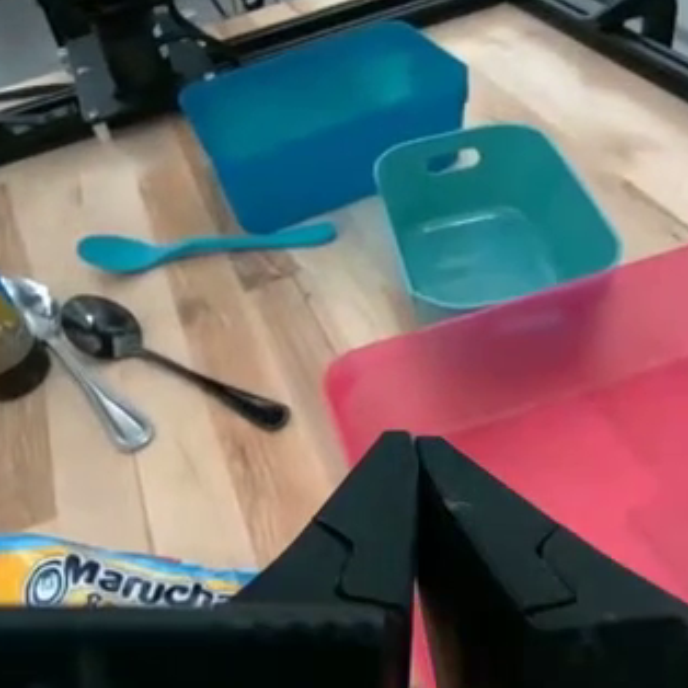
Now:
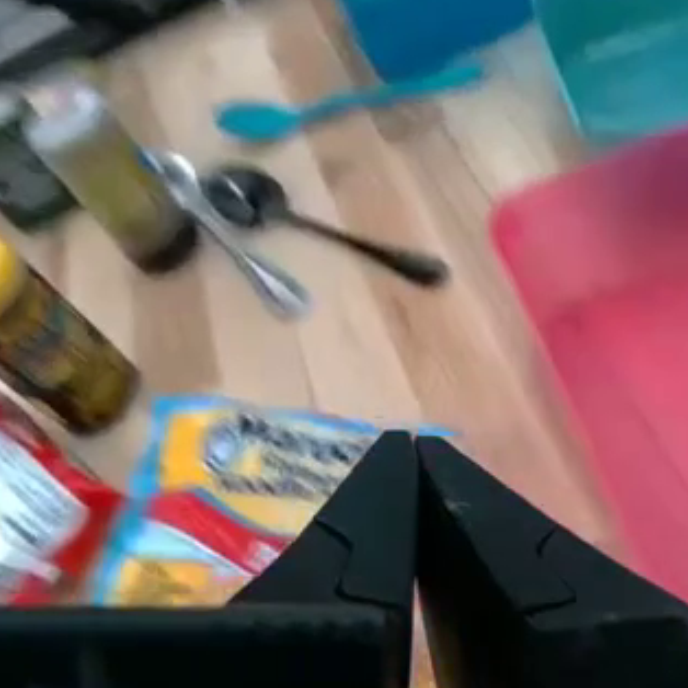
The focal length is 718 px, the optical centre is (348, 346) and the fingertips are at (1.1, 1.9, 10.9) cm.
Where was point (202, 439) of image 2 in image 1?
[26, 576]
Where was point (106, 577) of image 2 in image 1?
out of view
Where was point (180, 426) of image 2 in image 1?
[4, 562]
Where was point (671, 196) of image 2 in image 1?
[488, 360]
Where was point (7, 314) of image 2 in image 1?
out of view
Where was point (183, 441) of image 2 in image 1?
[5, 579]
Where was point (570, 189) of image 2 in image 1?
[403, 346]
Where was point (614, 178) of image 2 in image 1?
[440, 340]
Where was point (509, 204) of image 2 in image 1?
[349, 355]
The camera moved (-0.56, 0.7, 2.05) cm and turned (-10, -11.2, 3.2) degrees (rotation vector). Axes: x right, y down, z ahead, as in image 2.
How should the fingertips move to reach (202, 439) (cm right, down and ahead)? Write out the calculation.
Match in image 1: (26, 576)
Lens distortion: small
With the camera's turn undone = (26, 576) rotated by (10, 11.2, -3.2) degrees = (200, 446)
Disparity in y = 446 − 439 = 7 px, too small to triangulate
Depth ≈ 28.3 cm
Right of the camera = (x − centre x) × depth ÷ focal length = (202 − 348) × 28.3 ÷ 718 = -5.8 cm
Down from the camera = (y − centre y) × depth ÷ focal length = (439 − 346) × 28.3 ÷ 718 = 3.7 cm
From the fingertips = (right, down, depth) − fingertips = (-5.8, 3.7, 28.3) − (1.1, 1.9, 10.9) = (-6.9, 1.8, 17.4) cm
Would closing now pinch that exact spot? no
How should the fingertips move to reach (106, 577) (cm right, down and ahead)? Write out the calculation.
Match in image 1: out of view, so can't triangulate
Depth ≈ 25.8 cm
Right of the camera = (x − centre x) × depth ÷ focal length = (106 − 348) × 25.8 ÷ 718 = -8.7 cm
Down from the camera = (y − centre y) × depth ÷ focal length = (577 − 346) × 25.8 ÷ 718 = 8.3 cm
From the fingertips = (right, down, depth) − fingertips = (-8.7, 8.3, 25.8) − (1.1, 1.9, 10.9) = (-9.8, 6.4, 14.9) cm
Would closing now pinch that exact spot? no
